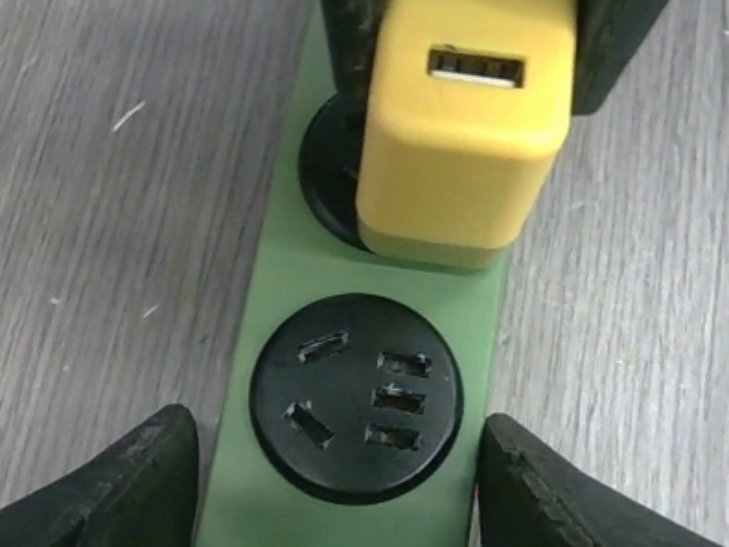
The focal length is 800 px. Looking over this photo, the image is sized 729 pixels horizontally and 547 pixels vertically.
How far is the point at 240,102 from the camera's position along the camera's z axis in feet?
0.621

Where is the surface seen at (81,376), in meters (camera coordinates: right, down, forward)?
(-0.061, 0.022, 0.168)

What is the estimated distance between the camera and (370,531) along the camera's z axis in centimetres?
12.8

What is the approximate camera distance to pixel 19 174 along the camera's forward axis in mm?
184

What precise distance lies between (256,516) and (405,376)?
0.034 meters

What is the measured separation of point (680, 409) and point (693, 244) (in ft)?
0.122

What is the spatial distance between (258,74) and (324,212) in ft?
0.206

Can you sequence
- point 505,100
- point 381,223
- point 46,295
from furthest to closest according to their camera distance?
point 46,295 > point 381,223 > point 505,100

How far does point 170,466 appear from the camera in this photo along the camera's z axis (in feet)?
0.402

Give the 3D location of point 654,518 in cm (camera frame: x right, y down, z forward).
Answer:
(3.4, 2.9, 9.3)

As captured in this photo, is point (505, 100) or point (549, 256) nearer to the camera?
point (505, 100)

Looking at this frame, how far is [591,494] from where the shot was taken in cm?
10.0

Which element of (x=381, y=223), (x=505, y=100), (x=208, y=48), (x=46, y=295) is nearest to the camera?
(x=505, y=100)

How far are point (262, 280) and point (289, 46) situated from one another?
75 mm

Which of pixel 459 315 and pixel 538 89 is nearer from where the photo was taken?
pixel 538 89

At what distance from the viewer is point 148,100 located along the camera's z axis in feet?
0.623

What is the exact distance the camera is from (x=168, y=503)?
0.120 metres

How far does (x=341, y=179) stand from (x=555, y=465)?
2.52 inches

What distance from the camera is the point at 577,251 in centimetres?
17.6

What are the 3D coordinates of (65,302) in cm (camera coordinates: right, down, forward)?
(-6.6, 0.7, 17.3)

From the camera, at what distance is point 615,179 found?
181mm

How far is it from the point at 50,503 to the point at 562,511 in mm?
63

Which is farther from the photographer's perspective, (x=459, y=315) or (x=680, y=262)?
(x=680, y=262)
